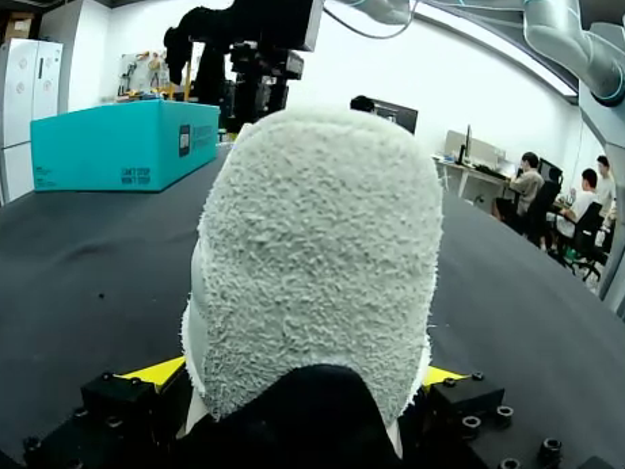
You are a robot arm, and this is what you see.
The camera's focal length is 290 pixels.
The surface at (156, 239) closer than the surface at (323, 38)? Answer: Yep
please estimate depth for the surface at (297, 258)
Measure in m. Digits only. Answer: 0.06
Please report the distance between the lens and the surface at (357, 65). Measure in m. Digits only. Answer: 2.74
How far are the surface at (297, 258) and the surface at (323, 38) from each other? Measure in m. Digits only. Answer: 3.32
